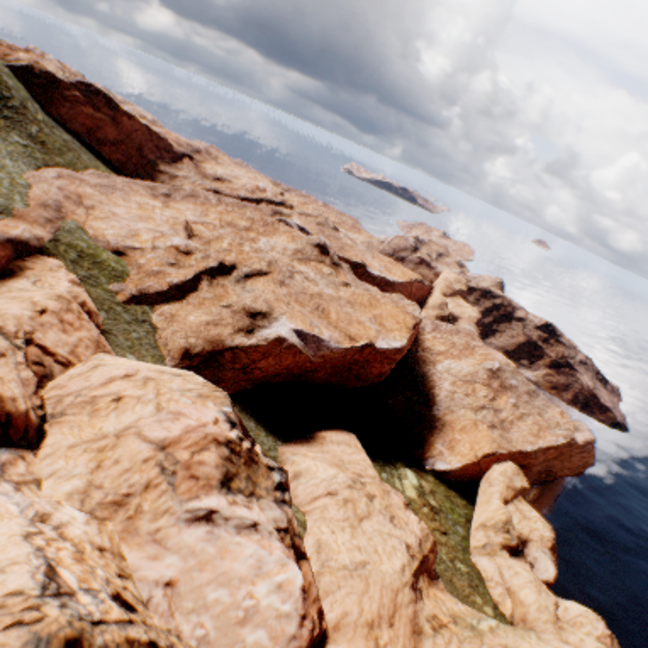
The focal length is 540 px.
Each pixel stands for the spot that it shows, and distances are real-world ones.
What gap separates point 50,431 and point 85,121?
5754 centimetres

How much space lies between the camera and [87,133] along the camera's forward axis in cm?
7060

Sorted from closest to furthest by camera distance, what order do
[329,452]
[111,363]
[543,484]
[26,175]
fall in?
[111,363] → [329,452] → [26,175] → [543,484]

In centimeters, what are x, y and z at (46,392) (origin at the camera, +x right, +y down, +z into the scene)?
(-1332, 340, 2621)

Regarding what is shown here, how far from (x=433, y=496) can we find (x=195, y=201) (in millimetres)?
43923

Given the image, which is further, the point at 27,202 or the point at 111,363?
the point at 27,202

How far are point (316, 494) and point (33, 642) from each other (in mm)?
22860

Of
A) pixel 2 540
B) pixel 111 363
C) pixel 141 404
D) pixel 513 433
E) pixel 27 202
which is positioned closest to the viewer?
pixel 2 540

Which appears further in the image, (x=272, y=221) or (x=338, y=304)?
(x=272, y=221)

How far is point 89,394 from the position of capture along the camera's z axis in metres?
25.8

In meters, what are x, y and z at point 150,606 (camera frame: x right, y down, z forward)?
(-6.25, 10.22, 18.99)

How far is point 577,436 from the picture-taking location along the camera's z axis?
193 feet

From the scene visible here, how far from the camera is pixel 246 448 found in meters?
25.4

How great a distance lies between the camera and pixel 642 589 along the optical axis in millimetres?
50509

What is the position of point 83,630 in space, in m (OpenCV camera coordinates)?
(-5.60, 7.18, 12.31)

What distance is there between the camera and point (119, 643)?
12.9 m

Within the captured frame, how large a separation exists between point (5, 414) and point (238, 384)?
1983 cm

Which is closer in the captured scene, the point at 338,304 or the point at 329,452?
the point at 329,452

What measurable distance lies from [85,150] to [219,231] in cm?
1959

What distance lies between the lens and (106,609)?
44.2ft

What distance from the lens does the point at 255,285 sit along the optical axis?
49.7m

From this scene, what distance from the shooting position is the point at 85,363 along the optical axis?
29.4 m

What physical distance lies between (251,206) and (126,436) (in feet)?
177
